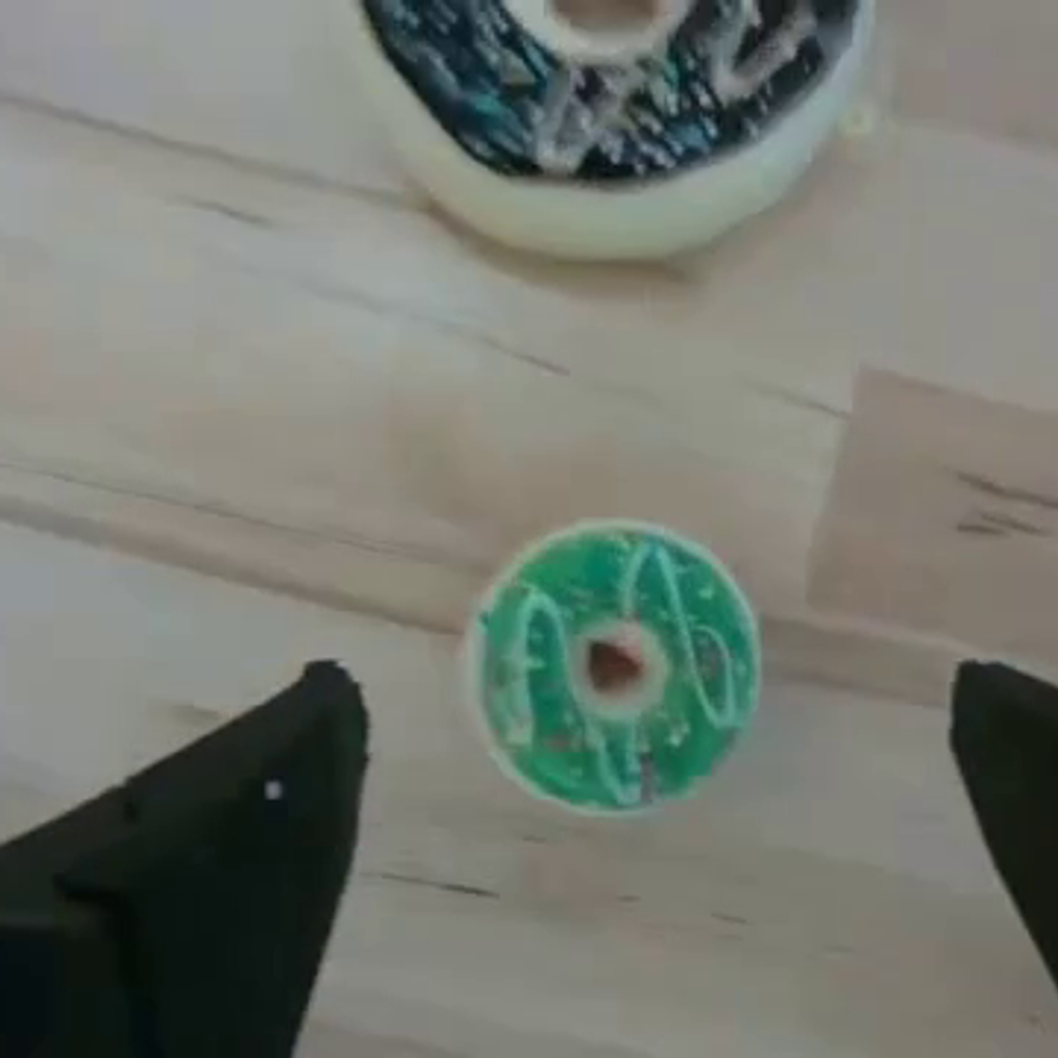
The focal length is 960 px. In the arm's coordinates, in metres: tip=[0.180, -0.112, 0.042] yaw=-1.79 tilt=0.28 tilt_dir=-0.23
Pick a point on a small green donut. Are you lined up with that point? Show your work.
Small green donut: at (618, 662)
Spot straight below the gripper: (637, 629)
Offset right in the image ≈ -0.003 m
Offset up in the image ≈ -0.006 m
Image right, in the arm's axes = (cos(yaw), sin(yaw)) = (cos(-1.79), sin(-1.79)) = (-0.217, -0.976)
Image up, in the arm's axes = (-sin(yaw), cos(yaw)) = (0.976, -0.217)
Move = offset right × image right + offset up × image up = -0.003 × (-0.217, -0.976) + (-0.006) × (0.976, -0.217) = (-0.005, 0.004) m
Goal = tip + move = (0.180, -0.112) + (-0.005, 0.004) = (0.175, -0.108) m
Length of the move = √((-0.005)² + 0.004²) = 0.006 m
Lined up (within 0.02 m)? 0.006 < 0.02, so yes
